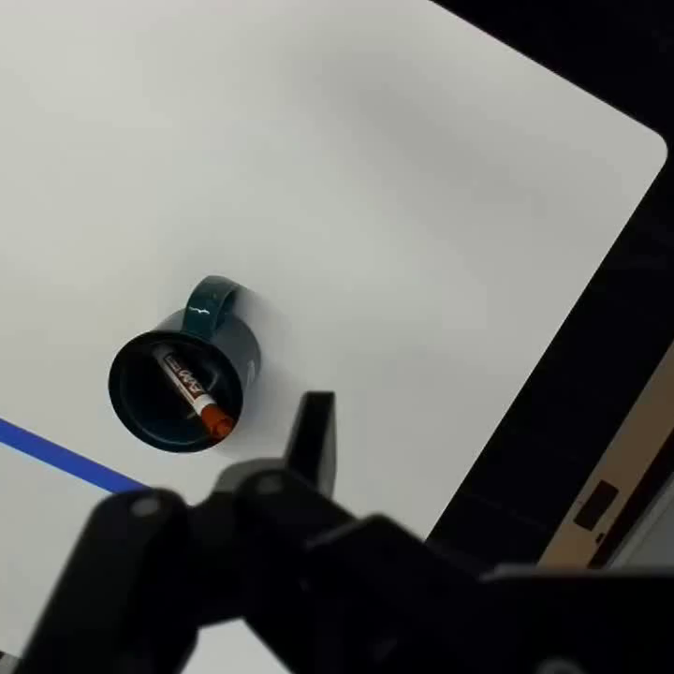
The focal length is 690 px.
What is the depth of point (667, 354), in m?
1.477
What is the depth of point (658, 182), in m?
1.369
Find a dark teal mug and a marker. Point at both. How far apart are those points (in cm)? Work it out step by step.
Dark teal mug: at (205, 333), depth ~ 52.3 cm
Marker: at (217, 422), depth ~ 52.3 cm
Offset across the image ~ 6.8 cm
Depth offset = 52.3 - 52.3 = 0.0 cm
Total distance = sqrt(offset across the image**2 + depth offset**2) = sqrt(6.8**2 + 0.0**2) = 6.8 cm
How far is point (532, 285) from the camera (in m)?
0.591
